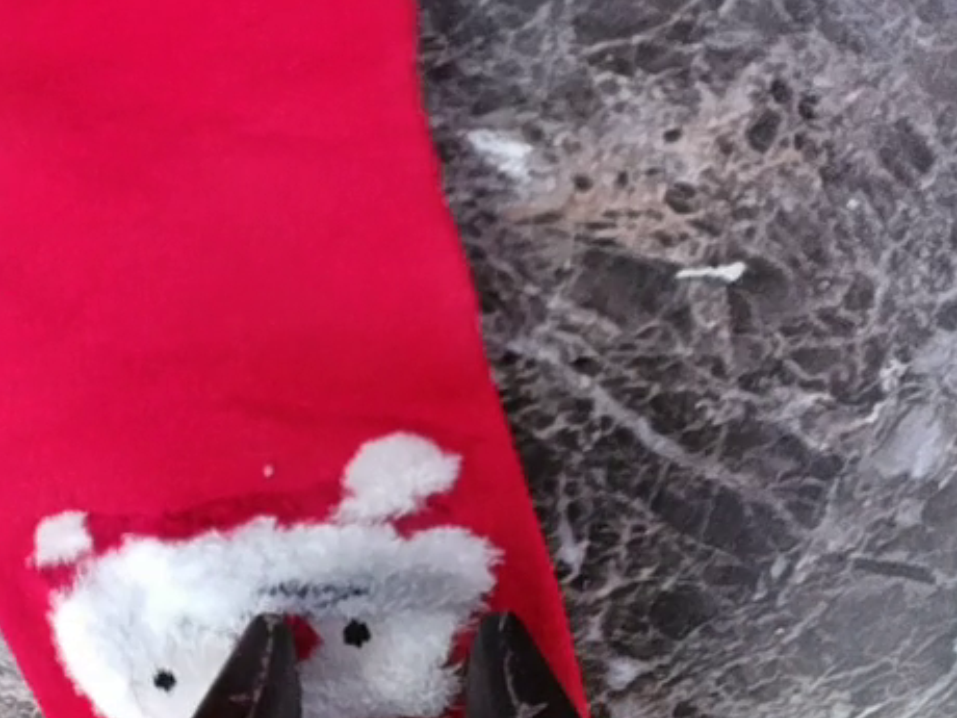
**Question:** If you convert top-origin pixel y to y-up coordinates using y' = height - y, which has the larger y', the white fluffy tuft seen at (396, 473) or the face motif seen at (152, 619)? Format: JSON
**Answer:** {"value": "the white fluffy tuft"}

**Question:** To move the view from the face motif seen at (152, 619) over to the white fluffy tuft seen at (396, 473), should the frame pan left or right? Format: JSON
**Answer:** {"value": "right"}

**Question:** If a spotlight sweeping sideways lit the white fluffy tuft seen at (396, 473) first and then the red sock seen at (179, 313), which way was it moving, left or right? Format: JSON
**Answer:** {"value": "left"}

**Question:** Tapping the small white tuft seen at (63, 542) on its right edge sends it which way, toward the centre or away from the centre of the image? Format: JSON
**Answer:** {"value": "away from the centre"}

